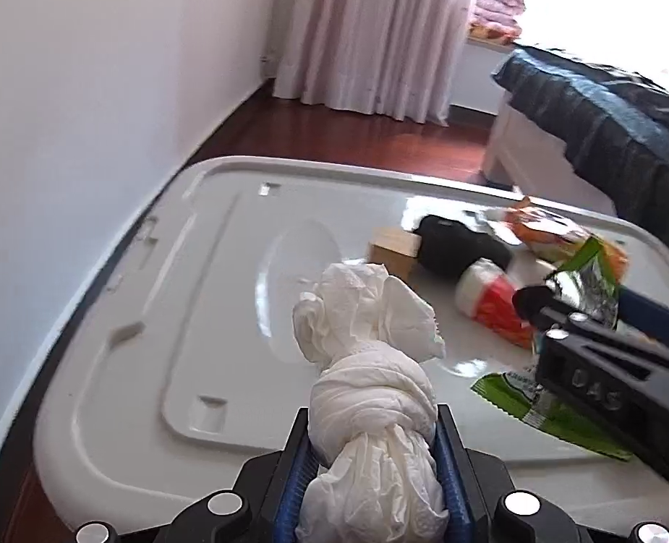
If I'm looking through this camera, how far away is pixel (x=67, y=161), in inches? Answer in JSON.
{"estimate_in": 22.8}

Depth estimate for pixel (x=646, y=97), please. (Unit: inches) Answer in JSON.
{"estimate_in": 26.8}

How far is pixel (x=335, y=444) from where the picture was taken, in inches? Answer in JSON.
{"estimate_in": 3.7}

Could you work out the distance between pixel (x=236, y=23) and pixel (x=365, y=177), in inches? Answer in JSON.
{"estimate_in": 44.3}

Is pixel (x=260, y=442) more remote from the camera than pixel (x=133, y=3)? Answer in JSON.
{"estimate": false}

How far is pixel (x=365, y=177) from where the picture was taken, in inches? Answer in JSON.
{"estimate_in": 20.3}

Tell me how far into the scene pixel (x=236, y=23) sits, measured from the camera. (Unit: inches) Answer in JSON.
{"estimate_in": 51.1}

